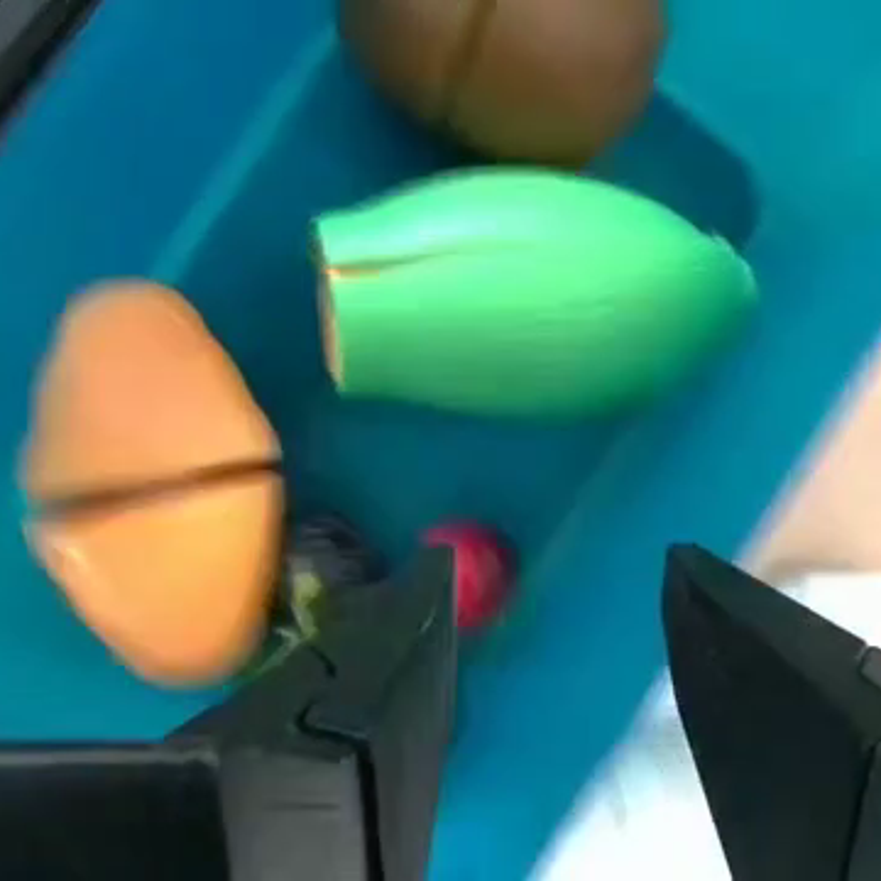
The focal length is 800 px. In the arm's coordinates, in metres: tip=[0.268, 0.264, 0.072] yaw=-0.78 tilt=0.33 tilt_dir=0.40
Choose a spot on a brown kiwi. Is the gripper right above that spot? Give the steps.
Brown kiwi: at (498, 59)
Where the gripper would land: (501, 510)
Offset right in the picture ≈ -0.007 m
Offset up in the picture ≈ 0.086 m
Picture right, in the arm's axes = (cos(yaw), sin(yaw)) = (cos(-0.78), sin(-0.78)) = (0.711, -0.703)
Picture up, in the arm's axes = (-sin(yaw), cos(yaw)) = (0.703, 0.711)
Move = offset right × picture right + offset up × picture up = -0.007 × (0.711, -0.703) + 0.086 × (0.703, 0.711) = (0.055, 0.066) m
Target = tip + move = (0.268, 0.264) + (0.055, 0.066) = (0.323, 0.330) m
Distance to move = √(0.055² + 0.066²) = 0.086 m
Lined up (within 0.02 m)? 0.086 ≥ 0.02, so no
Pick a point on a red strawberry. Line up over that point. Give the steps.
Red strawberry: at (478, 568)
Where the gripper would land: (501, 510)
Offset right in the picture ≈ -0.008 m
Offset up in the picture ≈ -0.011 m
Picture right, in the arm's axes = (cos(yaw), sin(yaw)) = (cos(-0.78), sin(-0.78)) = (0.711, -0.703)
Picture up, in the arm's axes = (-sin(yaw), cos(yaw)) = (0.703, 0.711)
Move = offset right × picture right + offset up × picture up = -0.008 × (0.711, -0.703) + (-0.011) × (0.703, 0.711) = (-0.013, -0.002) m
Target = tip + move = (0.268, 0.264) + (-0.013, -0.002) = (0.255, 0.262) m
Distance to move = √((-0.013)² + (-0.002)²) = 0.013 m
Lined up before moving (within 0.02 m)? 0.013 < 0.02, so yes
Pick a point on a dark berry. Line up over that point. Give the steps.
Dark berry: at (314, 564)
Where the gripper would land: (501, 510)
Offset right in the picture ≈ -0.042 m
Offset up in the picture ≈ -0.008 m
Picture right, in the arm's axes = (cos(yaw), sin(yaw)) = (cos(-0.78), sin(-0.78)) = (0.711, -0.703)
Picture up, in the arm's axes = (-sin(yaw), cos(yaw)) = (0.703, 0.711)
Move = offset right × picture right + offset up × picture up = -0.042 × (0.711, -0.703) + (-0.008) × (0.703, 0.711) = (-0.035, 0.024) m
Target = tip + move = (0.268, 0.264) + (-0.035, 0.024) = (0.233, 0.288) m
Distance to move = √((-0.035)² + 0.024²) = 0.042 m
Lined up before moving (within 0.02 m)? 0.042 ≥ 0.02, so no
